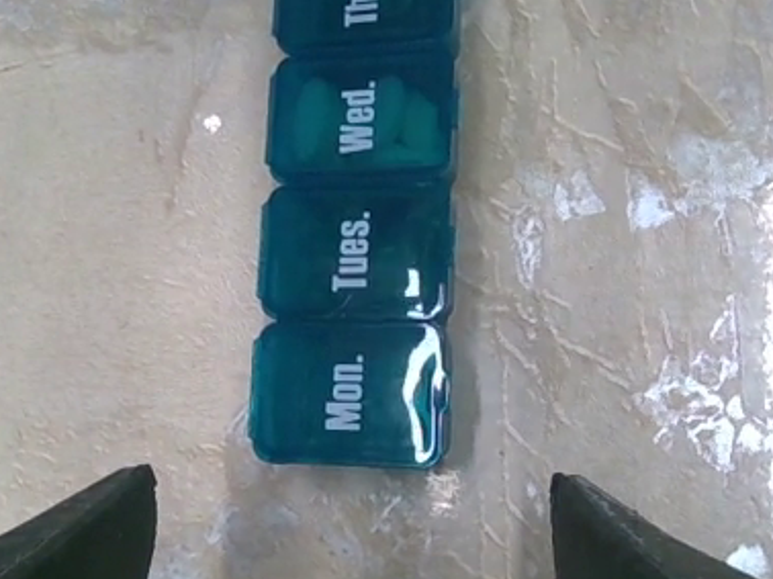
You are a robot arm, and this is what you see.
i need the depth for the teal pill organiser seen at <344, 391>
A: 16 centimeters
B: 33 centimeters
A

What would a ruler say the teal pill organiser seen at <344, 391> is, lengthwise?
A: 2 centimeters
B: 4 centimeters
B

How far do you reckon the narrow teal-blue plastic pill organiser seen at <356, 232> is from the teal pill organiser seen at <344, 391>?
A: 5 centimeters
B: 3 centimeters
B

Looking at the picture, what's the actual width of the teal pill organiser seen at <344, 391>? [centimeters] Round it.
3 centimeters.

